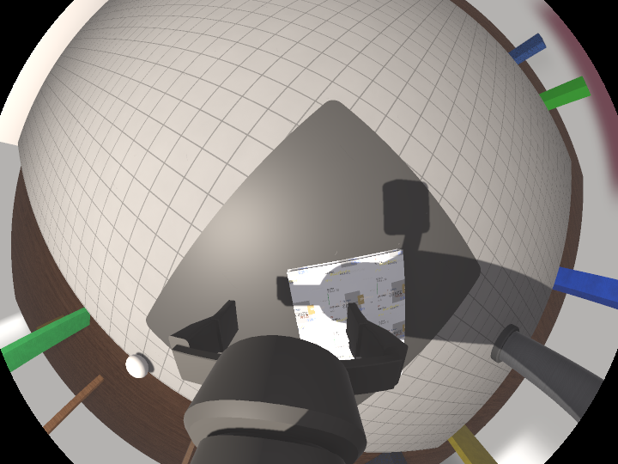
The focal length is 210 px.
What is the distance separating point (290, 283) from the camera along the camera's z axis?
206mm

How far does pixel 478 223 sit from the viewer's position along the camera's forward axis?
233mm

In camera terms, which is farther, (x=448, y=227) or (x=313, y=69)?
(x=448, y=227)

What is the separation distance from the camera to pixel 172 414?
3.367 ft

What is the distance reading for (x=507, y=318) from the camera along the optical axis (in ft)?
0.840

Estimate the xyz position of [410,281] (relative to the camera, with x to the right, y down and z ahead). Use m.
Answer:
(0.126, 0.061, 0.228)

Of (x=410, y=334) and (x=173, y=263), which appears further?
(x=410, y=334)

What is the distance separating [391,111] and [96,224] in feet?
1.491

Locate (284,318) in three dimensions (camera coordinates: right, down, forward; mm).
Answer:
(-28, 99, 220)

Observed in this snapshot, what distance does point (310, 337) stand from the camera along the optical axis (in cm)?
21.1

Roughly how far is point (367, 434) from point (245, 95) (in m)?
0.591

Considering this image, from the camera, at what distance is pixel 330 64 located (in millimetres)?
205

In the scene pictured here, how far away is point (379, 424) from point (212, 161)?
506 millimetres

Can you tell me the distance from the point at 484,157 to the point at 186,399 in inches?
81.15

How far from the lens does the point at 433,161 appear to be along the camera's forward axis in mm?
222

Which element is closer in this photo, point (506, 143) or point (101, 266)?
point (101, 266)

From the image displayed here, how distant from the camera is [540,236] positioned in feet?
0.832
